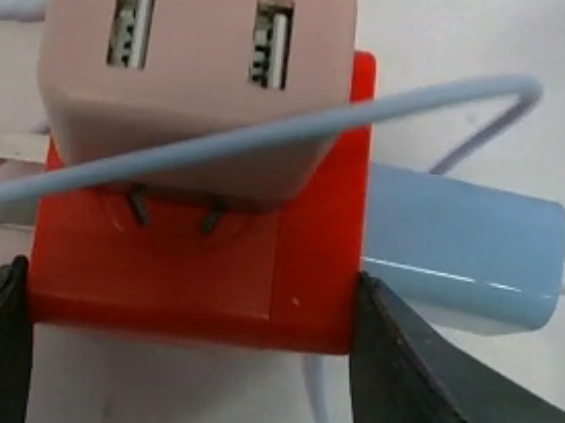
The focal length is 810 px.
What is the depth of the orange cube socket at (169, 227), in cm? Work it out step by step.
Actual size ≈ 5.8 cm
Endpoints: (37, 218), (363, 242)
Size in the image = √((363 - 37)² + (242 - 218)²) = 327 px
Depth = focal length · actual size / size in the image = 810 · 5.8 / 327 = 14.4 cm
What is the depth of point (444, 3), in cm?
26.0
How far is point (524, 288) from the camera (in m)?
0.156
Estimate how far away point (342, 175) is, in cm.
14.8
